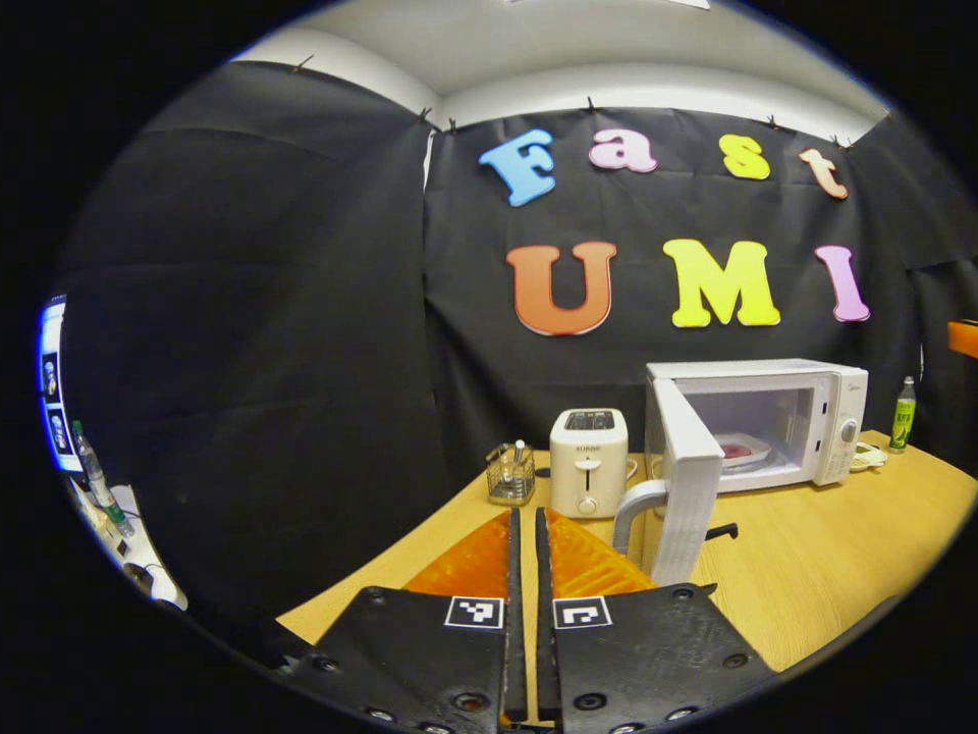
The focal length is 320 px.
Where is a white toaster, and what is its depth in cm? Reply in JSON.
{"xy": [587, 436], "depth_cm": 43.9}
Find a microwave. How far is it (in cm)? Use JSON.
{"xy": [800, 409], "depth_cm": 43.7}
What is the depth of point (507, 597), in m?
0.074
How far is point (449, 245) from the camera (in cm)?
87.8
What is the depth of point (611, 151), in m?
0.823
